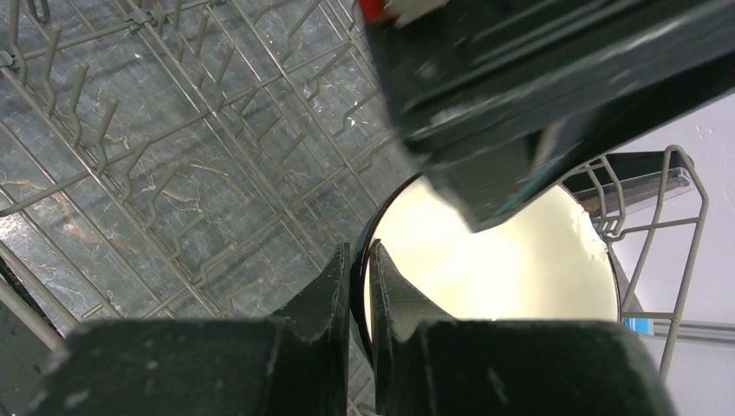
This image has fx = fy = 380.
Relative to the camera, the spot at pixel <74, 263> sits at a depth of 28.7 centimetres.
The straight-line distance between the spot at pixel <481, 16> and the spot at pixel <74, 263> is 34.1 centimetres.
Between the spot at pixel <638, 289> and the spot at pixel <427, 62>, the distance is 84.9 centimetres.
The depth offset of the spot at pixel <638, 289> relative to the spot at pixel <427, 62> is 65.1 centimetres.
Between the spot at pixel <94, 179> and the spot at pixel <481, 16>, the lens is nearest to the spot at pixel <481, 16>.
The spot at pixel <29, 249> sits 27.5 centimetres from the camera.
The distance from the camera to the spot at pixel <536, 270> is 17.8 centimetres.
The direct distance between the spot at pixel <94, 179> and the spot at pixel <29, 249> works out to 6.7 centimetres.
